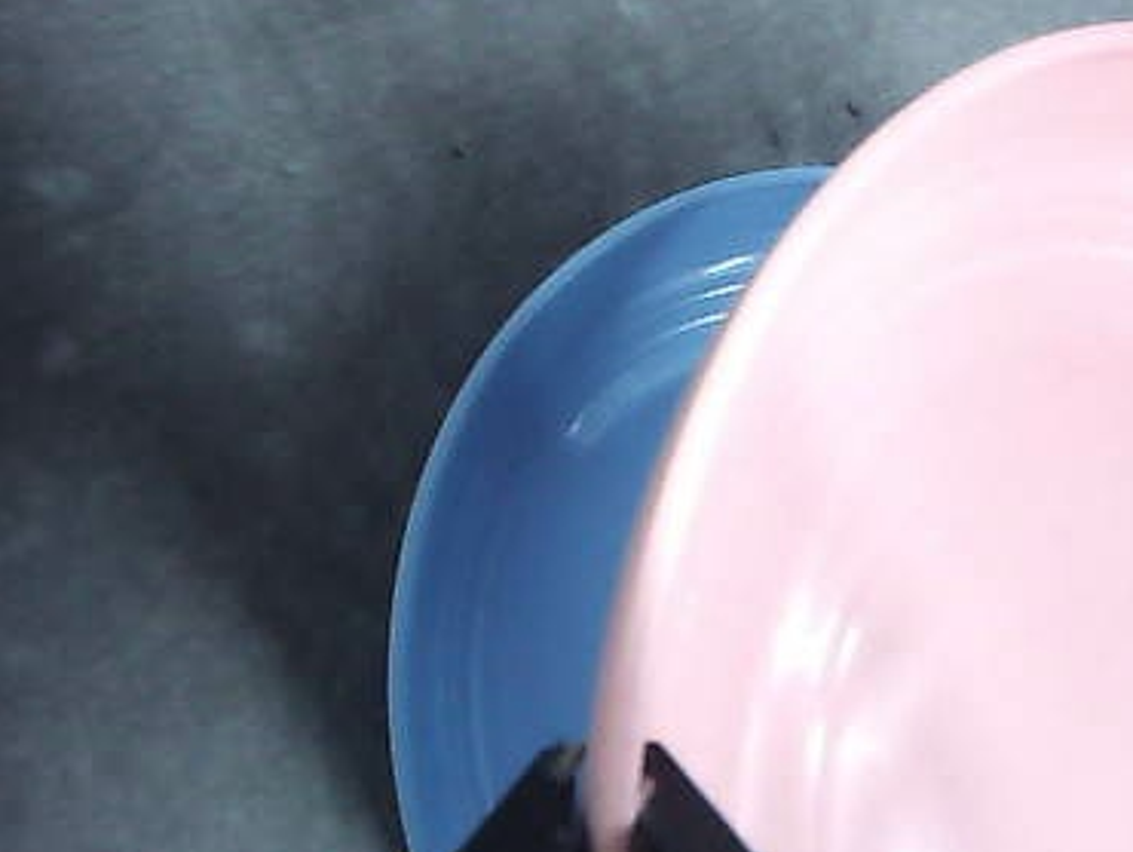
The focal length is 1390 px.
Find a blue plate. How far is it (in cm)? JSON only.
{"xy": [558, 424], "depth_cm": 24.6}
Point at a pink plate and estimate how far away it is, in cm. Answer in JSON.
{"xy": [1088, 602], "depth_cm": 19.5}
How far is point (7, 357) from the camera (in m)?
0.24
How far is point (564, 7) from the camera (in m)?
0.30
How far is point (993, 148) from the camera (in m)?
0.18
